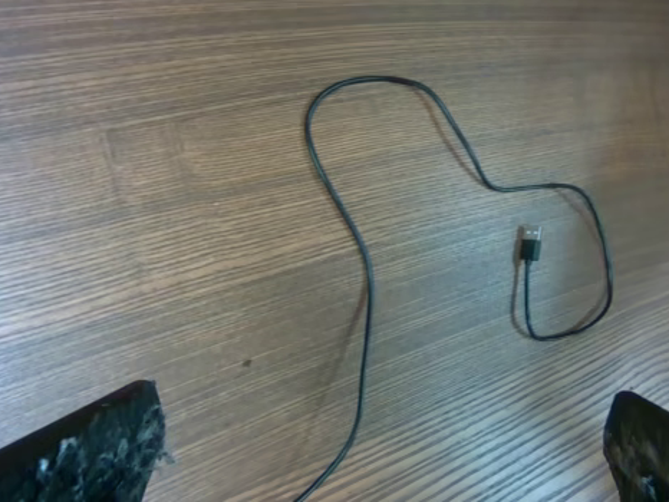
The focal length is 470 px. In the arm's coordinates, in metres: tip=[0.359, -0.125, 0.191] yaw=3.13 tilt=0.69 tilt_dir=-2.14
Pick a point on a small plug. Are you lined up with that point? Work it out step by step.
Small plug: at (530, 245)
Spot straight below the gripper: (250, 334)
Error right in the picture: about 0.213 m
Error up in the picture: about 0.065 m
Picture right, in the arm's axes = (cos(yaw), sin(yaw)) = (cos(3.13), sin(3.13)) = (-1.000, 0.012)
Picture up, in the arm's axes = (-sin(yaw), cos(yaw)) = (-0.012, -1.000)
Move = error right * picture right + error up * picture up = 0.213 * (-1.000, 0.012) + 0.065 * (-0.012, -1.000) = (-0.214, -0.062) m
Goal = tip + move = (0.359, -0.125) + (-0.214, -0.062) = (0.145, -0.187) m
Length of the move = sqrt((-0.214)^2 + (-0.062)^2) = 0.223 m
Lined up (within 0.02 m)? 0.223 >= 0.02, so no
